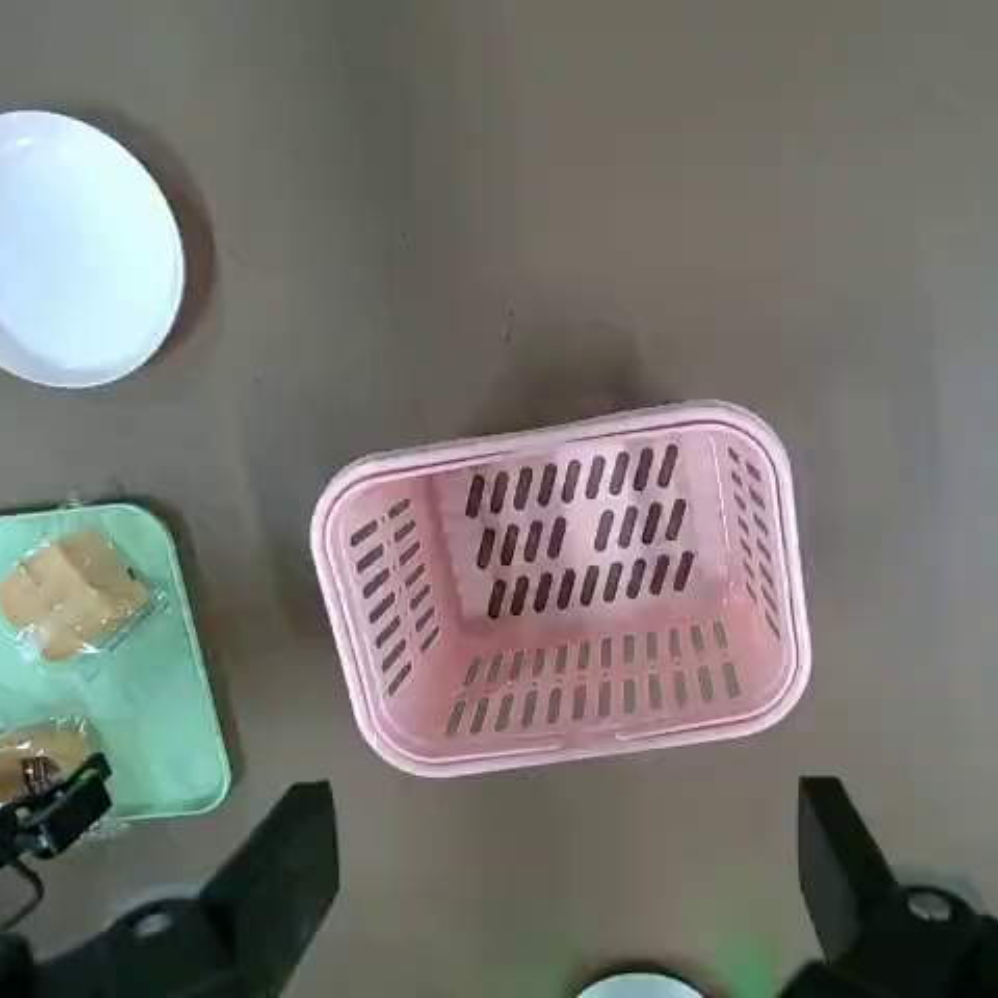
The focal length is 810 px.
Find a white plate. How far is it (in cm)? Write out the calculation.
Position in the image: (67, 265)
Edges: (67, 117), (67, 385)
Apparent size = 385 - 117 = 268 px
Actual size ≈ 18.4 cm
Distance = focal length · actual size / apparent size = 810 · 18.4 / 268 = 55.6 cm
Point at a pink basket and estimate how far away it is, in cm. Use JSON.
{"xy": [581, 591], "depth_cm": 62.4}
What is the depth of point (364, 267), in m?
0.57
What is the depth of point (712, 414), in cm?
44.7
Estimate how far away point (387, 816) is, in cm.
67.2
